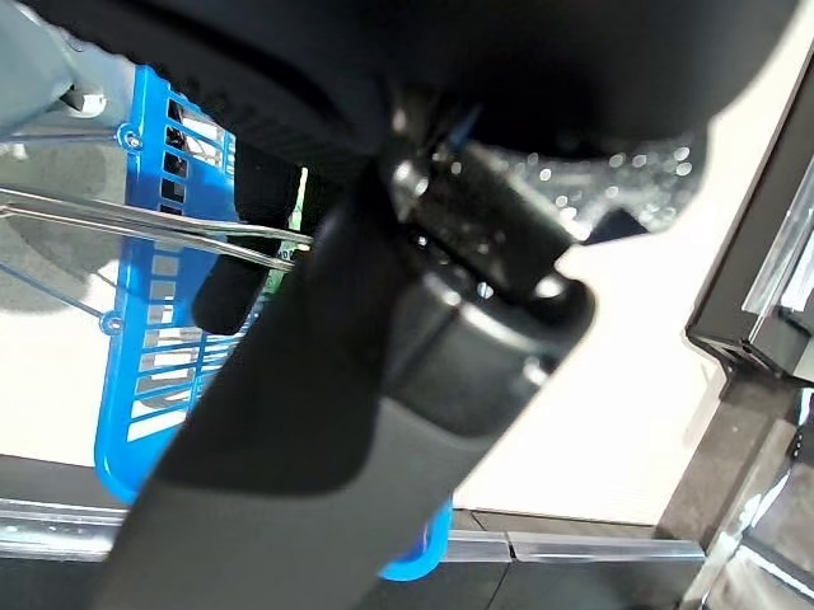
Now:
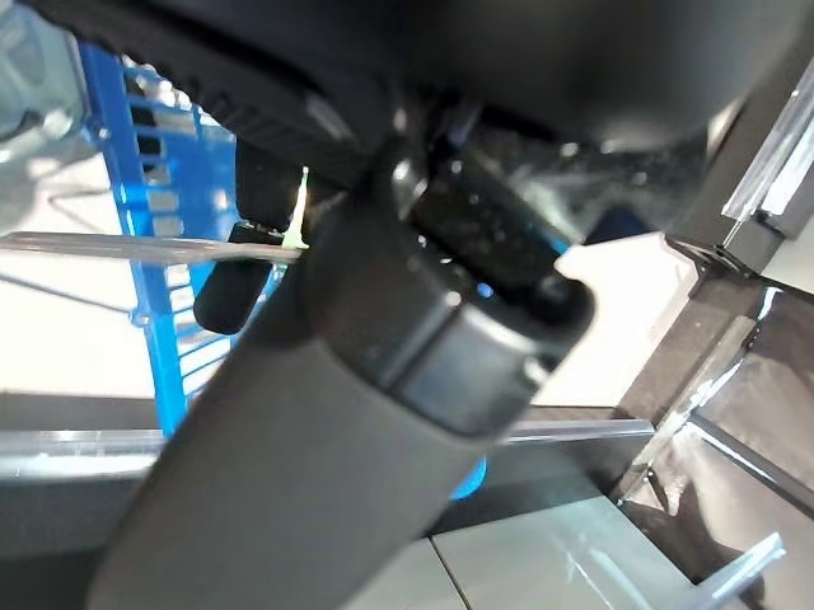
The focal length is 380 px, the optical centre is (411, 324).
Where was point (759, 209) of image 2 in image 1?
[780, 304]
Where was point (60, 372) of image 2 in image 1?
[55, 429]
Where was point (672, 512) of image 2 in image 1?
out of view
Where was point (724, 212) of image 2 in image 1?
[744, 307]
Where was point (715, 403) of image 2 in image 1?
[768, 522]
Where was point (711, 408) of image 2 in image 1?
[765, 529]
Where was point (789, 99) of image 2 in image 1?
[789, 203]
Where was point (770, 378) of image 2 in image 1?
out of view
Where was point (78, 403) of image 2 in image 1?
[65, 465]
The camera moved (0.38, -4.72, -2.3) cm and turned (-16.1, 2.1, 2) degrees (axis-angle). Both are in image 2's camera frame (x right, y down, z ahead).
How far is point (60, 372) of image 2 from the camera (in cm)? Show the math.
Same point in image 1: (55, 429)
Lens distortion: small
With the camera's turn undone = (55, 429) rotated by (16.1, -2.1, -2) degrees = (46, 334)
Disparity in y = 334 - 372 = -38 px
Pixels from centre = 334 - 324 = 10 px
Depth = (focal length * move down - pixels from centre * move ahead) / disparity = (380 * (-4.72) - 10 * (-2.3)) / (-38) = (-1793.6 - (-23)) / (-38) = -1770.6 / (-38) = 46.6 cm
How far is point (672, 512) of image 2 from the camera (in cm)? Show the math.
Same point in image 1: out of view, so can't triangulate
Depth by eye: about 130.8 cm
